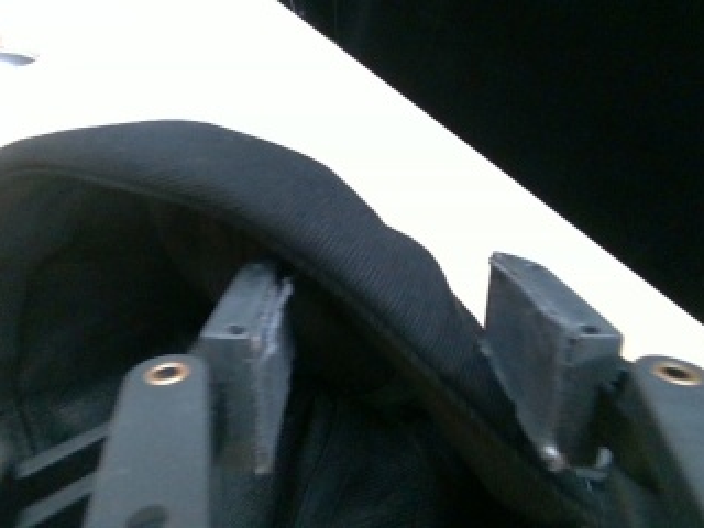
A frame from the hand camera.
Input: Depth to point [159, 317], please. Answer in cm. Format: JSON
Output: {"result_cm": 17.9}
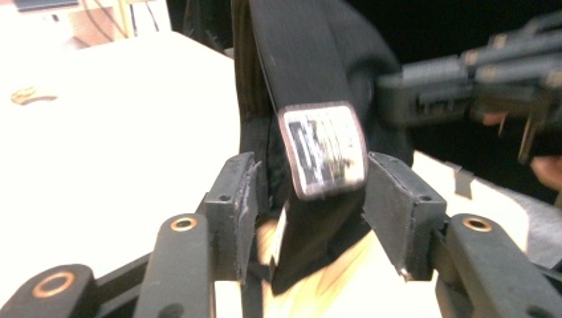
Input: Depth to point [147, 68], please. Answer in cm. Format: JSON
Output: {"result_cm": 41.3}
